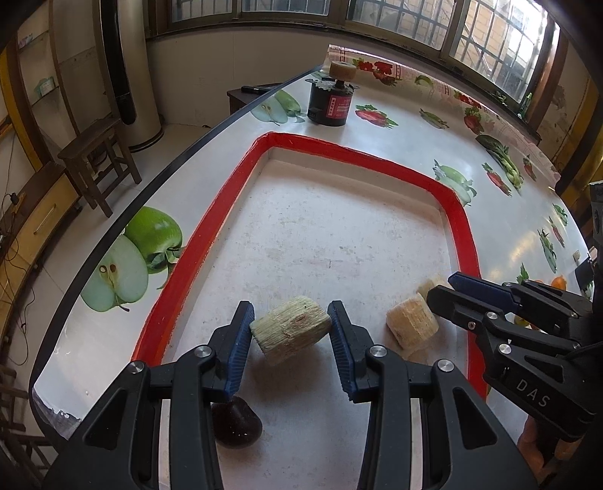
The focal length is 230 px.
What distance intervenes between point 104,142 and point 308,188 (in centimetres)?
155.3

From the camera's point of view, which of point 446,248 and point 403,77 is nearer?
point 446,248

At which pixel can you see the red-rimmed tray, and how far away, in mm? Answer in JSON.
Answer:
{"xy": [181, 279], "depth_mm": 119}

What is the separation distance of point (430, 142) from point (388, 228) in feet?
0.829

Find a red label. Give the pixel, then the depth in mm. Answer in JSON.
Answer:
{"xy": [331, 102], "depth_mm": 257}

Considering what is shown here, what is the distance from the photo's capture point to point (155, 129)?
146.5 cm

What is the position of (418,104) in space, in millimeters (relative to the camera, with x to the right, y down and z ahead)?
(313, -349, 424)

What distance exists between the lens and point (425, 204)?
212 millimetres

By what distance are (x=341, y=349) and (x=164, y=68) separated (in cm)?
203.6

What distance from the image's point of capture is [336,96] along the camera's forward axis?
0.821ft

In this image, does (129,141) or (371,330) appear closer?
(371,330)

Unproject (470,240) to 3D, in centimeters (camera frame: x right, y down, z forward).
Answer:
(16.0, -0.6, 15.9)

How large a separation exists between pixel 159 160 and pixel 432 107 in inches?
64.35

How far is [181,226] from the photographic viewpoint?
165mm

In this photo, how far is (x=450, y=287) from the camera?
138 millimetres

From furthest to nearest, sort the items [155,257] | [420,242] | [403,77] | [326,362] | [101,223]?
[101,223], [403,77], [420,242], [155,257], [326,362]

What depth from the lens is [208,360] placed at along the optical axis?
73mm

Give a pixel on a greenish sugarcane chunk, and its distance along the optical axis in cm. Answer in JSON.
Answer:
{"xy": [290, 330], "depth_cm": 10.1}

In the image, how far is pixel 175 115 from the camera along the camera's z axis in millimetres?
1574

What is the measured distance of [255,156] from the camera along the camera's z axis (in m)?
0.191
